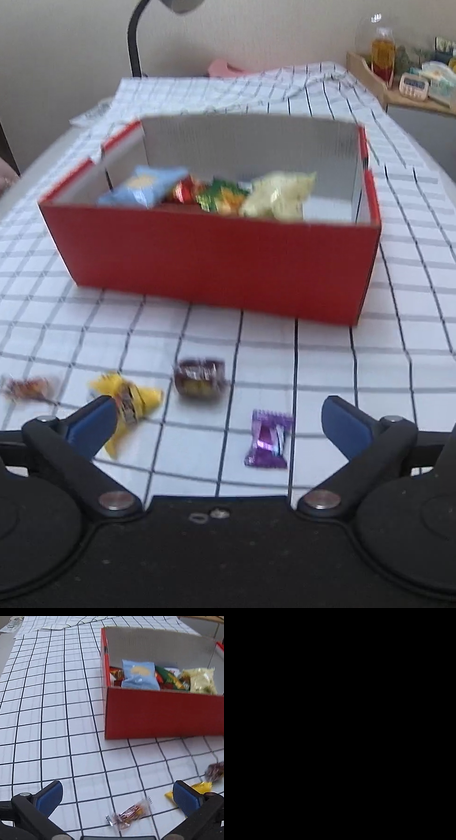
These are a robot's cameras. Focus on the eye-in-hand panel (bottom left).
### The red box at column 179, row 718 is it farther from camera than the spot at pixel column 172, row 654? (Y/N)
N

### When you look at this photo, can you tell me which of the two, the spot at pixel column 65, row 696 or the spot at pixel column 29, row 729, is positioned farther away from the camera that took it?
The spot at pixel column 65, row 696 is farther.

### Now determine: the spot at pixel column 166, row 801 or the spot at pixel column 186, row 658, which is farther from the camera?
The spot at pixel column 186, row 658, it's more distant.

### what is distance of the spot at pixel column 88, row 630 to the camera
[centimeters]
About 60.7 centimeters from the camera.

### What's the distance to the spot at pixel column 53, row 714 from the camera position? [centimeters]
It's 34.8 centimeters away.

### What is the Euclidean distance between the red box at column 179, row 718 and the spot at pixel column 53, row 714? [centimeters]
My estimate is 22.3 centimeters.

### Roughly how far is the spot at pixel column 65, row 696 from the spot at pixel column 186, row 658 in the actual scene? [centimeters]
The distance is about 30.5 centimeters.

